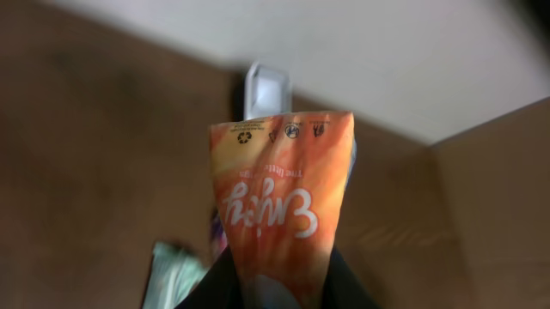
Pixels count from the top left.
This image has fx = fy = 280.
### Checking: how far is the spot at <383, 264> from my camera right now? No need to be exact.
approx. 0.62 m

### How far away from the viewer does the spot at <296, 109> sit? No need to be exact.
approx. 0.64 m

### Tell me if the spot at <295, 64> is beyond 1 m from the camera.
nope

### I want the one farther from the camera, the spot at <101, 221> or the spot at <416, 112>.
the spot at <416, 112>

### Straight-line distance, the spot at <296, 109> to the spot at <416, 112>? No need to be exact.
approx. 0.38 m

